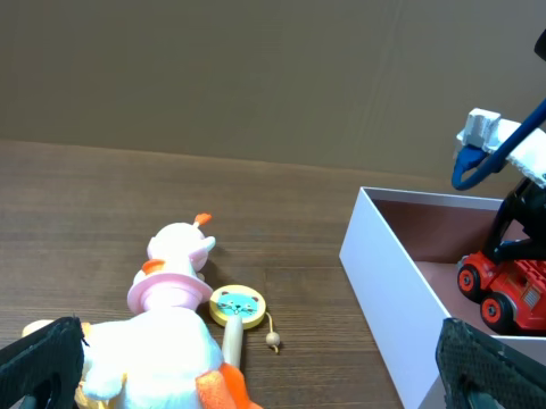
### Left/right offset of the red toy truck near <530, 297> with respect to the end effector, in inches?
Right by 9.4in

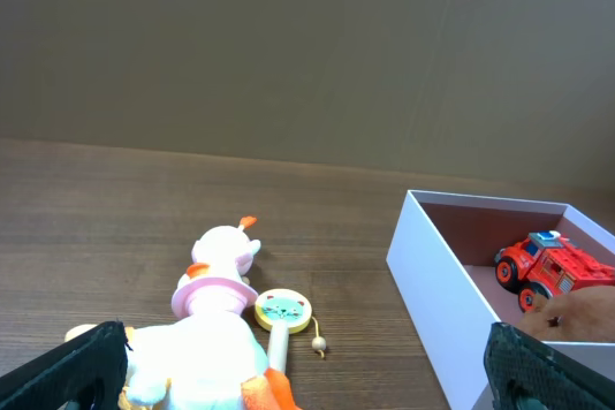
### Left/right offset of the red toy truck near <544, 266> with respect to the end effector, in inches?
Right by 9.1in

